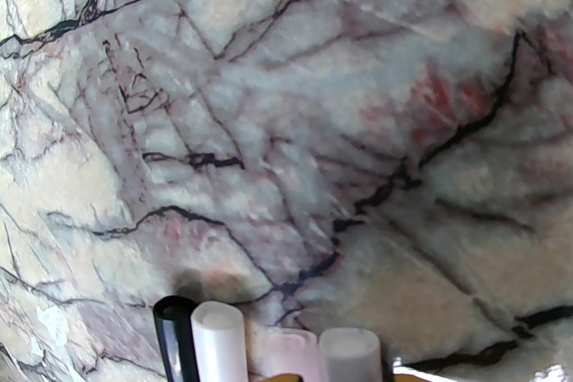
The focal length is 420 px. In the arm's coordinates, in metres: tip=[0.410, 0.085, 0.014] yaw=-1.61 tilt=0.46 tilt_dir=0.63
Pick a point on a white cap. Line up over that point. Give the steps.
White cap: at (350, 352)
Going straight down, the gripper lands at: (359, 358)
Gap right in the image ~ -0.003 m
Gap up in the image ~ 0.001 m
Image right, in the arm's axes = (cos(yaw), sin(yaw)) = (cos(-1.61), sin(-1.61)) = (-0.039, -0.999)
Image up, in the arm's axes = (-sin(yaw), cos(yaw)) = (0.999, -0.039)
Move = gap right * image right + gap up * image up = -0.003 * (-0.039, -0.999) + 0.001 * (0.999, -0.039) = (0.001, 0.003) m
Goal = tip + move = (0.410, 0.085) + (0.001, 0.003) = (0.411, 0.088) m
Distance to move = sqrt(0.001**2 + 0.003**2) = 0.003 m
Already lined up (within 0.02 m)? 0.003 < 0.02, so yes
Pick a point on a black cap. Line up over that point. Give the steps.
Black cap: at (173, 310)
Going straight down, the gripper lands at: (359, 358)
Gap right in the image ~ -0.059 m
Gap up in the image ~ -0.001 m
Image right, in the arm's axes = (cos(yaw), sin(yaw)) = (cos(-1.61), sin(-1.61)) = (-0.039, -0.999)
Image up, in the arm's axes = (-sin(yaw), cos(yaw)) = (0.999, -0.039)
Move = gap right * image right + gap up * image up = -0.059 * (-0.039, -0.999) + (-0.001) * (0.999, -0.039) = (0.001, 0.059) m
Goal = tip + move = (0.410, 0.085) + (0.001, 0.059) = (0.411, 0.144) m
Distance to move = sqrt(0.001**2 + 0.059**2) = 0.059 m
Already lined up (within 0.02 m)? 0.059 >= 0.02, so no
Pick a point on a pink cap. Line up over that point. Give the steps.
Pink cap: at (292, 350)
Going straight down, the gripper lands at: (359, 358)
Gap right in the image ~ -0.021 m
Gap up in the image ~ -0.006 m
Image right, in the arm's axes = (cos(yaw), sin(yaw)) = (cos(-1.61), sin(-1.61)) = (-0.039, -0.999)
Image up, in the arm's axes = (-sin(yaw), cos(yaw)) = (0.999, -0.039)
Move = gap right * image right + gap up * image up = -0.021 * (-0.039, -0.999) + (-0.006) * (0.999, -0.039) = (-0.005, 0.021) m
Goal = tip + move = (0.410, 0.085) + (-0.005, 0.021) = (0.405, 0.106) m
Distance to move = sqrt((-0.005)**2 + 0.021**2) = 0.022 m
Already lined up (within 0.02 m)? 0.022 >= 0.02, so no
